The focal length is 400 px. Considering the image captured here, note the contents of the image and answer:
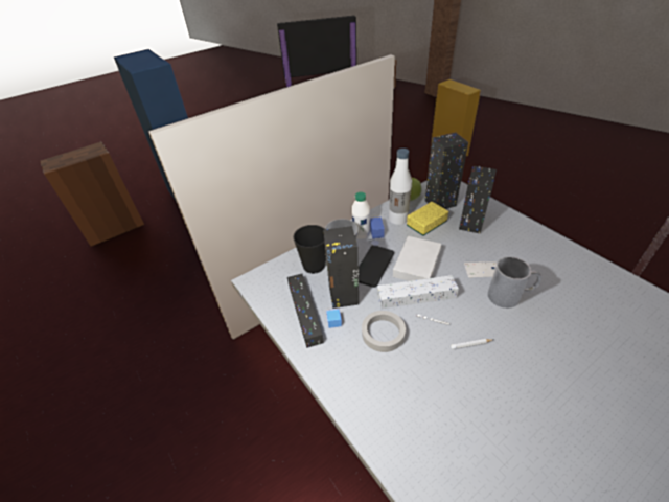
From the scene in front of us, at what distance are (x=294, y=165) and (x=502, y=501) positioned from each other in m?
1.08

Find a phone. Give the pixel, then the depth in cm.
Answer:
(374, 266), 107.4 cm

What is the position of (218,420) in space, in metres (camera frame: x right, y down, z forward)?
(-0.411, 0.605, 1.412)

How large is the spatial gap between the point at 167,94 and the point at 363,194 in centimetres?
133.9

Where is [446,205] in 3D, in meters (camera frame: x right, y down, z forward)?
(0.351, -0.142, 1.239)

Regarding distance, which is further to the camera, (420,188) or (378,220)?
(420,188)

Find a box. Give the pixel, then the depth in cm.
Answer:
[477, 199], 108.5 cm

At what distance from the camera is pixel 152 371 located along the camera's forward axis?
157.2 cm

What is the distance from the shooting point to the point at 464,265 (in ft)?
3.51

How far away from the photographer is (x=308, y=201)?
149.7 centimetres

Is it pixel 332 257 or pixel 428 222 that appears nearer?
pixel 332 257

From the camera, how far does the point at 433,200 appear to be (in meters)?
1.23

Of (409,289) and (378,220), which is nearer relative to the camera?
(409,289)

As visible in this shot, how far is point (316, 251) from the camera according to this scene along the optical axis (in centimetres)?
100.9

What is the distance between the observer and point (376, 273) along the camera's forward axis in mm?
1054

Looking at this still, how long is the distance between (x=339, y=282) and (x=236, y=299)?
74.8 cm

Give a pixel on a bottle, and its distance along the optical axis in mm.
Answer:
[400,189], 1123 mm

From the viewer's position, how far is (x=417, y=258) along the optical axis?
105.4 centimetres

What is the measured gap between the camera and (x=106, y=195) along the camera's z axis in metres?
2.06

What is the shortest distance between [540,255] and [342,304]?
0.56 metres
